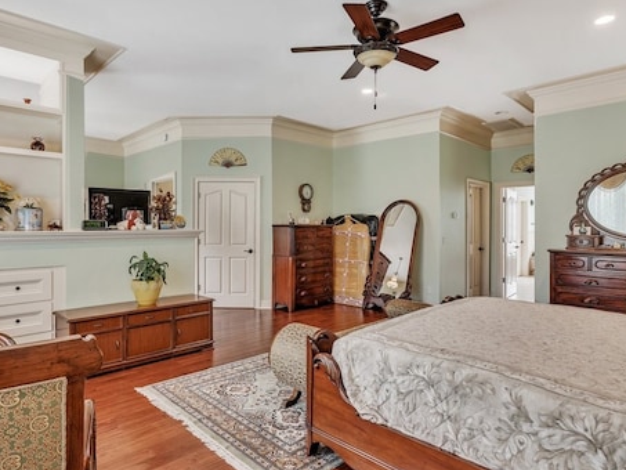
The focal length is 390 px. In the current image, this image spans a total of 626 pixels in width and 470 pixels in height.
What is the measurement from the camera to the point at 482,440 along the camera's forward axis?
1.44m

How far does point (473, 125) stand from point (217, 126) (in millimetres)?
4046

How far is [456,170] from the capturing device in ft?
19.8

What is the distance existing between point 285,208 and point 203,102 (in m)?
1.98

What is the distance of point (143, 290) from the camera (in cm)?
362

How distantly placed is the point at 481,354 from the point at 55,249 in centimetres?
340

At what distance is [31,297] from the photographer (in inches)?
125

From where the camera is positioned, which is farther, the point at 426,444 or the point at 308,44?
the point at 308,44

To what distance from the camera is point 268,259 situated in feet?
20.0

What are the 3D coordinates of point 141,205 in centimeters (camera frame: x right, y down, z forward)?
(-185, -32, 415)

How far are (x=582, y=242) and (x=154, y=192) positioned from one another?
251 inches

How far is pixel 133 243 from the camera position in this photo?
382 cm

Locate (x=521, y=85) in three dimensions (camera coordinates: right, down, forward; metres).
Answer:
(2.39, -1.72, 4.47)

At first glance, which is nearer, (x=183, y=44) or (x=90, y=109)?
(x=183, y=44)

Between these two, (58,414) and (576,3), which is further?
(576,3)

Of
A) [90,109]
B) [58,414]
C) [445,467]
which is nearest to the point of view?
[58,414]

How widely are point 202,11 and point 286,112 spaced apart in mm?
2754

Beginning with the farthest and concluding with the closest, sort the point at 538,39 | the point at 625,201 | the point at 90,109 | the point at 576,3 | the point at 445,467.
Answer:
1. the point at 90,109
2. the point at 625,201
3. the point at 538,39
4. the point at 576,3
5. the point at 445,467

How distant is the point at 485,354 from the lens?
1.68 metres

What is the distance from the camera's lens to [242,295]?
6.07m

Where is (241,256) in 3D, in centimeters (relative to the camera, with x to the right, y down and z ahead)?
(-114, 34, 611)

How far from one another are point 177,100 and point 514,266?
6.58 metres

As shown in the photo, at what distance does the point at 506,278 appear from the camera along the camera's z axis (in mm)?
6865
